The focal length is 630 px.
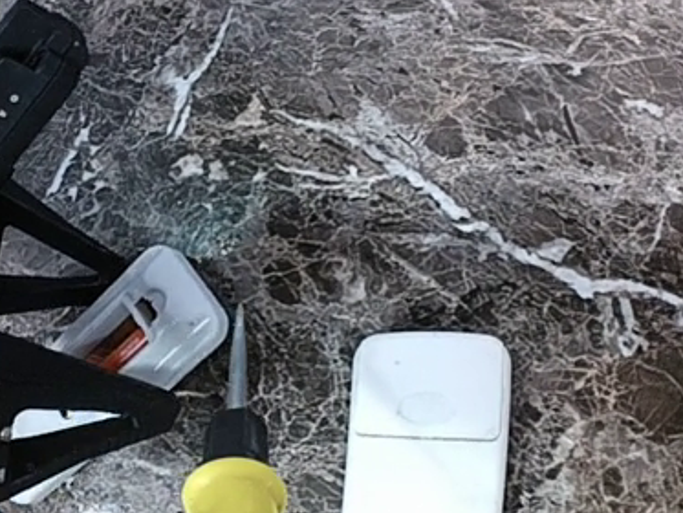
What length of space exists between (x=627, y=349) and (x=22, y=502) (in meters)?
0.250

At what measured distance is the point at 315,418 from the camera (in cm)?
22.8

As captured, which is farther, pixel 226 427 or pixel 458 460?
pixel 458 460

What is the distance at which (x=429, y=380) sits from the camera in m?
0.204

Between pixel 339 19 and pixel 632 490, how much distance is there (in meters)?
0.222

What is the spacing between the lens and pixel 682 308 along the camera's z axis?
0.667ft

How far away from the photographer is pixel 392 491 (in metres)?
0.198

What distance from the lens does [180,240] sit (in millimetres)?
259

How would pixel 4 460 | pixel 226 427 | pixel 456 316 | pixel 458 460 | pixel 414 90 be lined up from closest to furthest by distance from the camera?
1. pixel 226 427
2. pixel 4 460
3. pixel 458 460
4. pixel 456 316
5. pixel 414 90

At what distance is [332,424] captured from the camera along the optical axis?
22.6 centimetres

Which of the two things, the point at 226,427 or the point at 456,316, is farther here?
the point at 456,316

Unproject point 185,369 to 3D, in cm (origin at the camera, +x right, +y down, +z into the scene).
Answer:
(-5.9, 4.4, 23.4)

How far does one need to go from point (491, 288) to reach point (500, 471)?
0.214 ft

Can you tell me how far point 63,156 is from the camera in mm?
288

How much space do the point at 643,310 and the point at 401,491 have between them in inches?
4.12

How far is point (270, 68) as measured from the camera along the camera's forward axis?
268 millimetres

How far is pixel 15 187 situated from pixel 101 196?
6.0cm

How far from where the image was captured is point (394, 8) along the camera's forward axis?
10.19 inches

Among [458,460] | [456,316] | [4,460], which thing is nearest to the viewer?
[4,460]

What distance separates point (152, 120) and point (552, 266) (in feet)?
0.611

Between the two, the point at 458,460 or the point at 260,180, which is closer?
the point at 458,460

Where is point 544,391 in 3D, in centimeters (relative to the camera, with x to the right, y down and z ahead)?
(7.2, 4.6, 21.0)

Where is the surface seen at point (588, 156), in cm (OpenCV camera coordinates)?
(9.4, -3.6, 22.4)
